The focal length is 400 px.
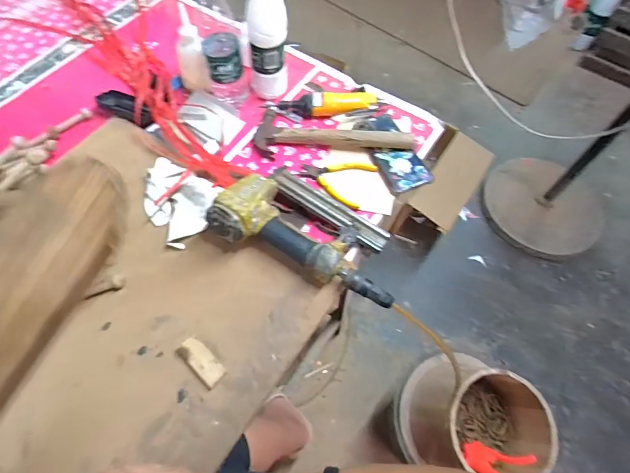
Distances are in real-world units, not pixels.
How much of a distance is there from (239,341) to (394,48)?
1476 mm

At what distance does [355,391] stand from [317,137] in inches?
28.32

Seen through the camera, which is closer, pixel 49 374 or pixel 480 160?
pixel 49 374

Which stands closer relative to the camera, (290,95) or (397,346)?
(290,95)

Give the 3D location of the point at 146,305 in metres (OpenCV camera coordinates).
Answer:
(-0.229, 0.095, 0.541)

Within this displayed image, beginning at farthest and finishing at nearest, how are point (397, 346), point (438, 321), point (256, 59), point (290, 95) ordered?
point (438, 321), point (397, 346), point (290, 95), point (256, 59)

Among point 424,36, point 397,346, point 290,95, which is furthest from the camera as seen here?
point 424,36

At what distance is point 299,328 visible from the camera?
21.09 inches

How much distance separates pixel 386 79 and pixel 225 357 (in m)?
1.488

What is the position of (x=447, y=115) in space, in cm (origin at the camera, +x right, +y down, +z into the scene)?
(51.8, -47.1, 154.6)

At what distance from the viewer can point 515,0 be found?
1410mm

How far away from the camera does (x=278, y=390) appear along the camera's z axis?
0.939 m

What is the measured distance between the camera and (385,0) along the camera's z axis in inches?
62.47

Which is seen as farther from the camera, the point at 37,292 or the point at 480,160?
the point at 480,160

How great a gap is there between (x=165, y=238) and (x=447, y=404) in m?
0.548

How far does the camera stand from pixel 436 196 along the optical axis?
1185mm

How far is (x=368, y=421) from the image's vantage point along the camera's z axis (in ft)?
3.369

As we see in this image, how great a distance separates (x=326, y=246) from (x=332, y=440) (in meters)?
0.667

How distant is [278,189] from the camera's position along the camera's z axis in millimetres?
610

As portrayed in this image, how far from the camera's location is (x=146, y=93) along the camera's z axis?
2.218 feet

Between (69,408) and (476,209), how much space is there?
45.85 inches

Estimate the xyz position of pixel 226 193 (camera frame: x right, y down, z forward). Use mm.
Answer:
(-122, -60, 549)

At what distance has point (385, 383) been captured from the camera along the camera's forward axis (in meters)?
1.015
